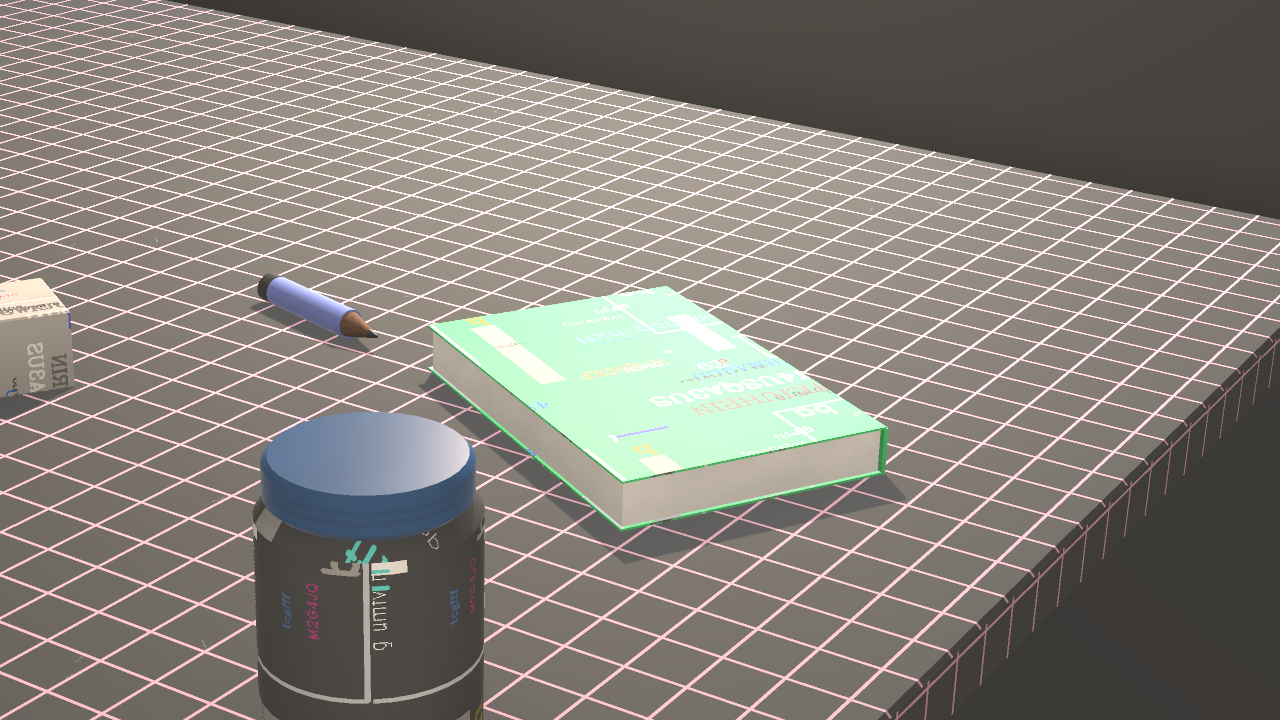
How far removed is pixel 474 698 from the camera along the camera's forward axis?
72.0 cm

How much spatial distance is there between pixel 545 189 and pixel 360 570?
0.631m

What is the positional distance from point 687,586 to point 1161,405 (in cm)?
28.7

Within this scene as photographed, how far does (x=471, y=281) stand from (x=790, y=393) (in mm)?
238

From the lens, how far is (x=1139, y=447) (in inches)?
38.53

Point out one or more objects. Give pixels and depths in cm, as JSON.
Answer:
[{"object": "marker", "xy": [313, 307], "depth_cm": 107.2}, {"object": "jar", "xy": [369, 572], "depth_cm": 67.7}]

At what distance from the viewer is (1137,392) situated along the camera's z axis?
1036mm

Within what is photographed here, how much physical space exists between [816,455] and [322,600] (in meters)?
0.298

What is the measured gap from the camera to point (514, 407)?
961 mm

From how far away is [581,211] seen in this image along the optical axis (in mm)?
1252

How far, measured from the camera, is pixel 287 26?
1.616 metres

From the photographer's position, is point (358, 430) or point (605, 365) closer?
point (358, 430)

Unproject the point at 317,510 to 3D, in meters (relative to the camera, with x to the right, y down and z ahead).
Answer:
(-0.096, 0.045, 0.674)

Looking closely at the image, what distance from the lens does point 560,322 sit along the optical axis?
3.394 ft

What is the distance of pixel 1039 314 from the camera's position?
44.32 inches

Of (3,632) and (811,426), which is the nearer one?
(3,632)

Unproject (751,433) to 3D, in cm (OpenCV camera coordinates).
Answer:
(4.6, 3.0, 92.6)

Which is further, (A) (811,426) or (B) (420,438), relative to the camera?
(A) (811,426)
